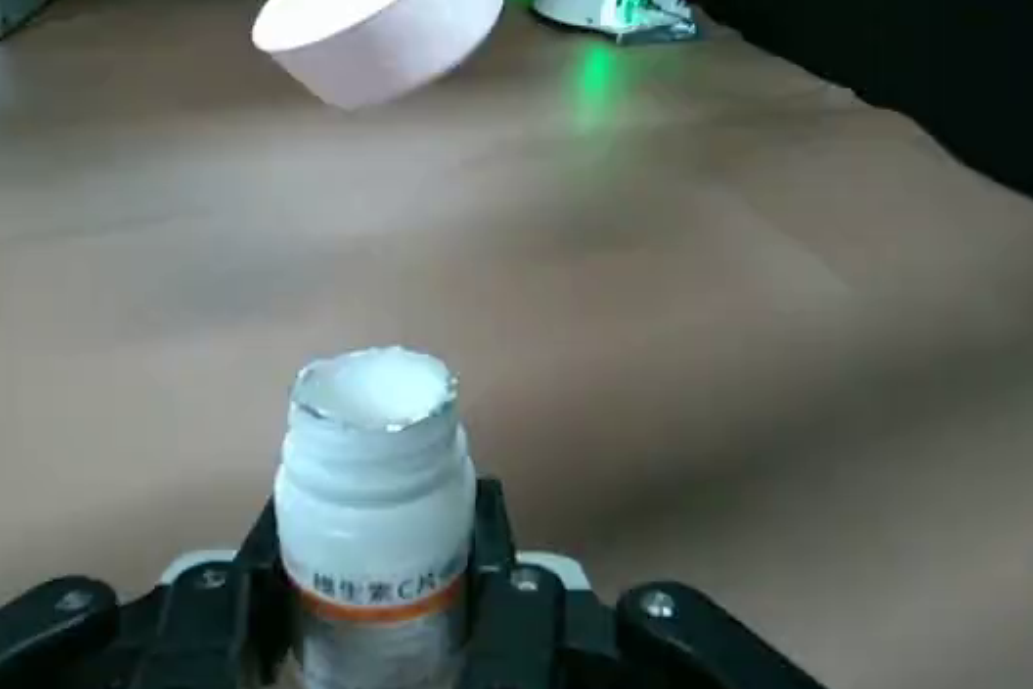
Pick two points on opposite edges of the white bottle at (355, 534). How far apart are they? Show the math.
Real size ≈ 3.0 cm
Endpoints: (280, 534), (470, 534)
Size in the image = 470 − 280 = 190 px
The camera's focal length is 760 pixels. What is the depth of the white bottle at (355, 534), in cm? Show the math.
Depth = focal length × real size / size in the image = 760 × 3.0 / 190 = 12.0 cm
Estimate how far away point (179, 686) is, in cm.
8.0
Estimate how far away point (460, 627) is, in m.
0.124
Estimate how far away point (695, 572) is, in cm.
38.4
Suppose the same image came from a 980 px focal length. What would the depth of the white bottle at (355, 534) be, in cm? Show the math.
Depth = focal length × real size / size in the image = 980 × 3.0 / 190 = 15.5 cm
